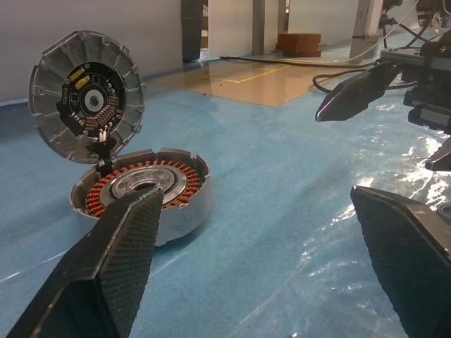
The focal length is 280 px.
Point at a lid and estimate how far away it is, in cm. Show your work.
Pixel: (87, 88)
Opposite edges: (35, 118), (139, 76)
Size in pixels = sqrt((139 - 35)^2 + (118 - 76)^2) = 112 px
True size: about 8.0 cm
Depth = focal length * true size / size in pixels = 280 * 8.0 / 112 = 20.0 cm
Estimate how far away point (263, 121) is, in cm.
37.6
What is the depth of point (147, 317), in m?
0.136
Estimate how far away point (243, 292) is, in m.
0.147
